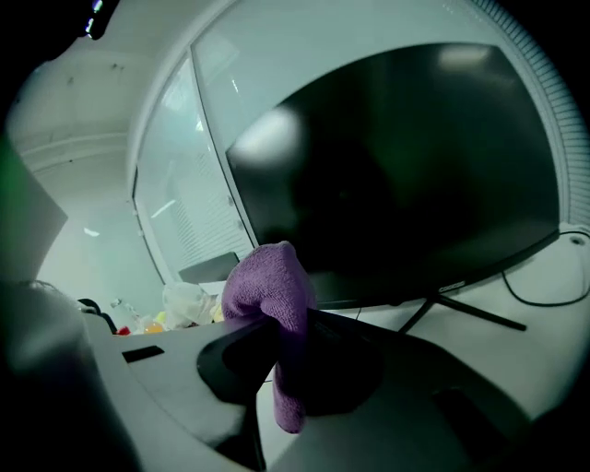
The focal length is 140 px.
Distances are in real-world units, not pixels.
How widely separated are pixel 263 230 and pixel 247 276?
0.173m

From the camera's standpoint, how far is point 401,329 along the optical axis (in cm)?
20.7

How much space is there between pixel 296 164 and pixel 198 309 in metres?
0.644

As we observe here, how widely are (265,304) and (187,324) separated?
618 millimetres

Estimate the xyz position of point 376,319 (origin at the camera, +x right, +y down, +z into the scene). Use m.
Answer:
(0.194, 0.200, 0.276)

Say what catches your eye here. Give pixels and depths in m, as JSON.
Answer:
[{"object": "purple cloth", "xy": [272, 303], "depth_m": 0.091}]

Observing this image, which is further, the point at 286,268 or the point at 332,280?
the point at 332,280

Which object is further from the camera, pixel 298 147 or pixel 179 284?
pixel 179 284

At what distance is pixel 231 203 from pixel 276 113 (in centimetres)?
36.4

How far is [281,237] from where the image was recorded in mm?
254

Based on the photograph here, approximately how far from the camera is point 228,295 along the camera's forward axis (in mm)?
100

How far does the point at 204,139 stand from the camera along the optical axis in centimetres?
46.3

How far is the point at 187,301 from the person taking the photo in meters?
0.467

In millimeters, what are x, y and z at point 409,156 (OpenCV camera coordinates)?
(148, -103, 135)

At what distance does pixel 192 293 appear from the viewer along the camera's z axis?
0.505 meters

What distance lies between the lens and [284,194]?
227 mm

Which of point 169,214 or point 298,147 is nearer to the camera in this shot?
point 298,147

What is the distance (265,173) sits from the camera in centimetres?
23.1
